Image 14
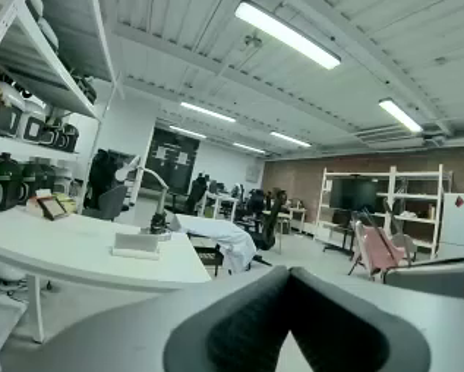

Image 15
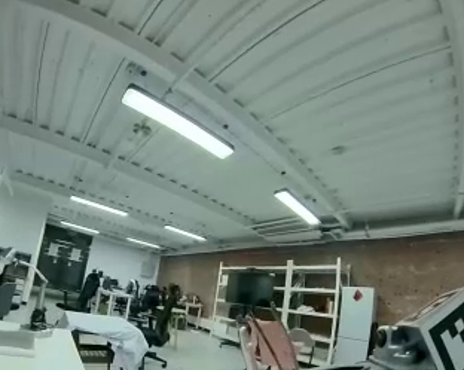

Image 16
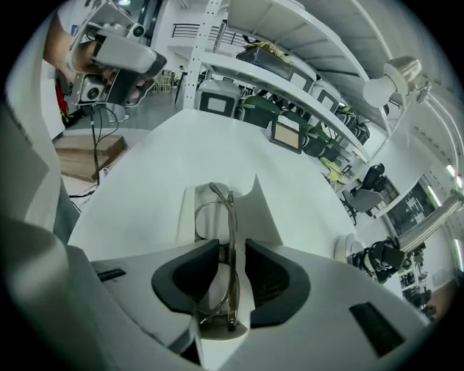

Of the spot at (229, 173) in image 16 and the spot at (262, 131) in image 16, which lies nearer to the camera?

spot at (229, 173) in image 16

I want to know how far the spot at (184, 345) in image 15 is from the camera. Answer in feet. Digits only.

10.9

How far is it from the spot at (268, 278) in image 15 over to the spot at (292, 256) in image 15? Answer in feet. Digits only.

2.5

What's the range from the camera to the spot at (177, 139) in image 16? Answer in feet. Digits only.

0.8

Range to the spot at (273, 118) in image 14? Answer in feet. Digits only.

16.3

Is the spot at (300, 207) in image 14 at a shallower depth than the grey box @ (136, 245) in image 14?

No

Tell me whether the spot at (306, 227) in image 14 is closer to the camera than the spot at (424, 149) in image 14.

No

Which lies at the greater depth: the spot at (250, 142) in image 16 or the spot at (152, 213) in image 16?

spot at (250, 142) in image 16

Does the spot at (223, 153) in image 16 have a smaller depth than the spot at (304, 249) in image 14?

Yes

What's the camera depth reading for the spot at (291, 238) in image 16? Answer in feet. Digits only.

0.5

